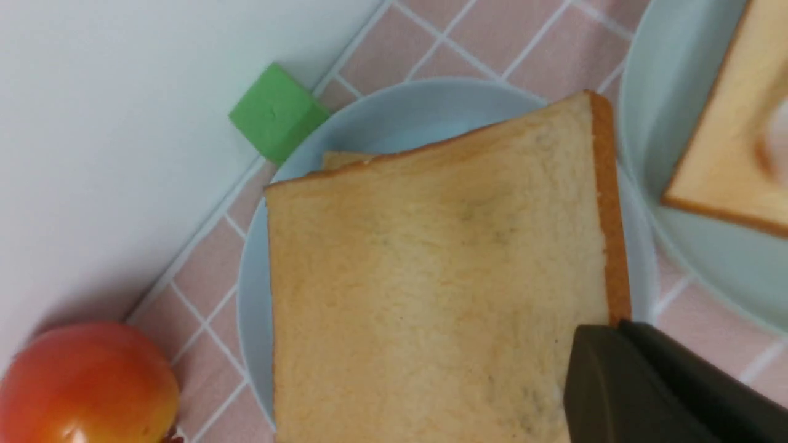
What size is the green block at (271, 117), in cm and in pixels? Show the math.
Physical size ≈ 3.8 cm
Edge pixels: (249, 140), (302, 87)
Apparent size = √((302 − 249)² + (140 − 87)²) = 75 px
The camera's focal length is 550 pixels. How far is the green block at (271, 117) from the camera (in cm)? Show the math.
Distance = focal length × physical size / apparent size = 550 × 3.8 / 75 = 27.9 cm
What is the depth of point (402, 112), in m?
0.29
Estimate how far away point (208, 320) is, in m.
0.31
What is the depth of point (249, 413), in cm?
28.3
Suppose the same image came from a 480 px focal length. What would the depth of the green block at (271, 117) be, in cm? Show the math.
Distance = focal length × physical size / apparent size = 480 × 3.8 / 75 = 24.3 cm
